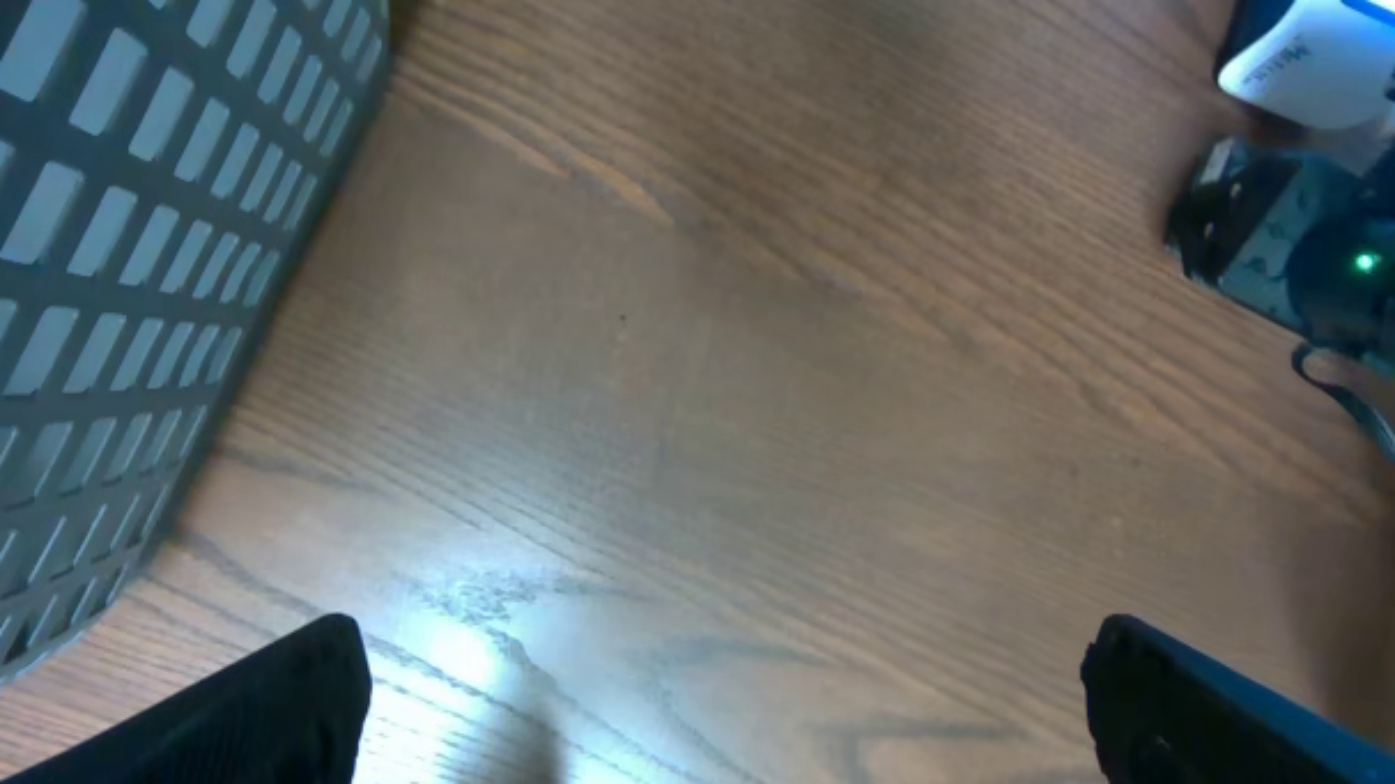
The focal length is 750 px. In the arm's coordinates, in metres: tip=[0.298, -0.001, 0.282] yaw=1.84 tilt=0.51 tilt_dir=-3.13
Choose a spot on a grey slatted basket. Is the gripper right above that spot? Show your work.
Grey slatted basket: pixel (180, 95)
Going straight down, the gripper lands at: (634, 481)
Error right in the image ≈ -0.138 m
Error up in the image ≈ 0.123 m
Image right, in the arm's axes = (cos(yaw), sin(yaw)) = (cos(1.84), sin(1.84)) = (-0.266, 0.964)
Image up, in the arm's axes = (-sin(yaw), cos(yaw)) = (-0.964, -0.266)
Move = error right × image right + error up × image up = -0.138 × (-0.266, 0.964) + 0.123 × (-0.964, -0.266) = (-0.082, -0.166) m
Target = tip + move = (0.298, -0.001) + (-0.082, -0.166) = (0.216, -0.167) m
Distance to move = √((-0.082)² + (-0.166)²) = 0.185 m
Lined up (within 0.02 m)? 0.185 ≥ 0.02, so no
